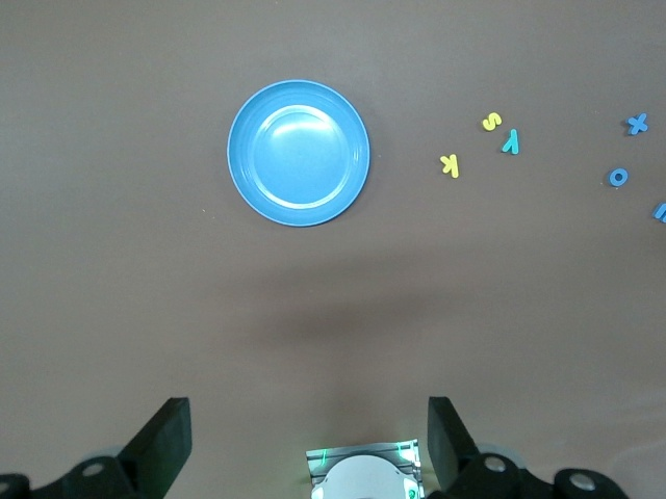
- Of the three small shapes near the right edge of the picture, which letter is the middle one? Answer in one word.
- O
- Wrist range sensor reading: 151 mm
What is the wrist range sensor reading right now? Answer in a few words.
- 151 mm
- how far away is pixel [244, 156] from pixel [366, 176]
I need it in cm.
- 17.7cm
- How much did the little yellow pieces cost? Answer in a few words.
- Can't tell from the photo
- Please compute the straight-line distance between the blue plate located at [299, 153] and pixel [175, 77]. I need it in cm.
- 19.9cm
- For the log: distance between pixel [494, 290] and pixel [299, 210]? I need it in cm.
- 32.4cm
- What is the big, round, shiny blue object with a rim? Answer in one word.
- Plate
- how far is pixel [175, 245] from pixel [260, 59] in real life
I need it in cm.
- 29.7cm
